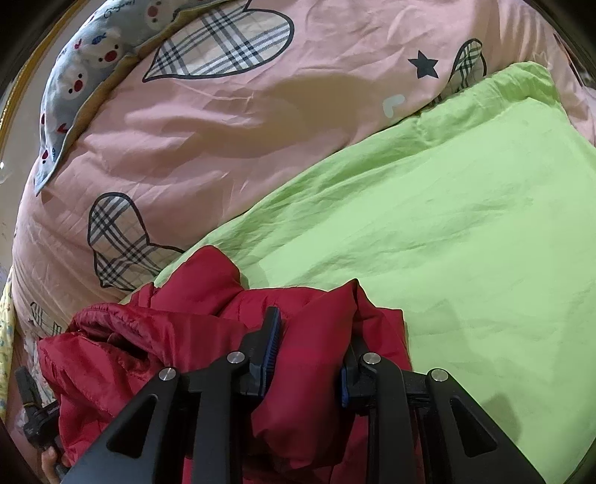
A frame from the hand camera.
Which object lies further away from the lens, pixel (395, 420) or pixel (401, 290)? Tell me briefly.
Pixel (401, 290) is further away.
Distance of pixel (361, 199) from the lens? Tell me briefly.
I'd estimate 21.6 cm.
What depth would a depth sensor at the camera report for pixel (122, 157)? Tell me briefly.
19.6 cm, roughly.
Tell me if pixel (367, 126) is farther away than pixel (374, 348). Answer yes or no.
Yes
Determine the distance from pixel (367, 126) to pixel (374, 348). Tell me briefly.
Close to 22.9 cm.
What's the distance to pixel (384, 300) from the camera position? Tell me briefly.
15.1 cm from the camera.
